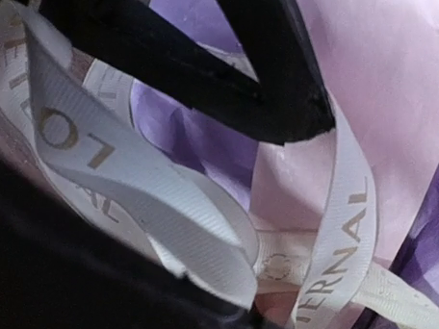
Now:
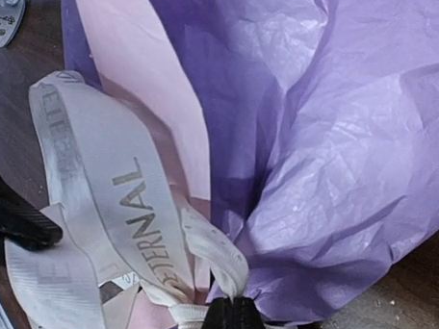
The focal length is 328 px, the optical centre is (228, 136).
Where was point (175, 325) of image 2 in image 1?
out of view
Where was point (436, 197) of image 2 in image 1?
out of view
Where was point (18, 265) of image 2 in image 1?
moved
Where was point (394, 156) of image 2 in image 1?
out of view
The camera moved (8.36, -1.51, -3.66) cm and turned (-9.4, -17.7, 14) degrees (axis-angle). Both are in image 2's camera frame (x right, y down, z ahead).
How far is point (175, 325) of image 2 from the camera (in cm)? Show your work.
Same point in image 1: out of view, so can't triangulate
Estimated depth ~ 11.2 cm
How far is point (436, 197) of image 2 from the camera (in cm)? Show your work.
Same point in image 1: out of view, so can't triangulate
Estimated depth ~ 7.3 cm
